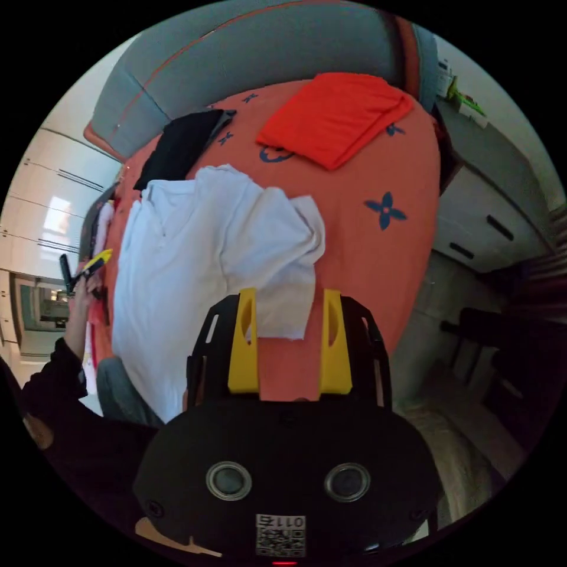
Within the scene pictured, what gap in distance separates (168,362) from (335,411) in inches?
15.27

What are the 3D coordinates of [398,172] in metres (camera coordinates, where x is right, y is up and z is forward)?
(0.173, 0.175, 0.178)

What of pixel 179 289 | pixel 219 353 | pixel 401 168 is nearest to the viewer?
pixel 219 353

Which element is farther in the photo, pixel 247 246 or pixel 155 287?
pixel 155 287

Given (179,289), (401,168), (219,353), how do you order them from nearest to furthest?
(219,353) < (401,168) < (179,289)

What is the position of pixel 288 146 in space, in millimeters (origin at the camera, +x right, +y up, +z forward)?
(7, 240, 219)

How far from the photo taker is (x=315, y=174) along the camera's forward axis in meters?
0.223

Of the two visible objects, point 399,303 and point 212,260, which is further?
point 212,260

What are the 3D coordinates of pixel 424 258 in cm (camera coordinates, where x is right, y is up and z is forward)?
(19.4, 4.2, 17.8)

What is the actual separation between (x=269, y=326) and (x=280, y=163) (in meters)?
0.277

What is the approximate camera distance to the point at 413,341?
2.269ft

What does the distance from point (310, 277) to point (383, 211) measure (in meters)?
0.136

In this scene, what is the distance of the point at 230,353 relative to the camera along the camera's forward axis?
0.071 metres

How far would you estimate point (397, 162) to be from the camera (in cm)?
17.8

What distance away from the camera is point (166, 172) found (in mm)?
328

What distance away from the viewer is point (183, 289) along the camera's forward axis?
289 mm

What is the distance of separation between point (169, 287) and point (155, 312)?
82 millimetres

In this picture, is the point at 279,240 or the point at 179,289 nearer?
the point at 279,240

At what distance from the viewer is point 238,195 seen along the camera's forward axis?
0.261 meters

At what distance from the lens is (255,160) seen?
271 millimetres

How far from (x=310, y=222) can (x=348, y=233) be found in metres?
0.052

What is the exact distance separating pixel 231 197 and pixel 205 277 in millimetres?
151

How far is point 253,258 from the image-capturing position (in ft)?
0.770
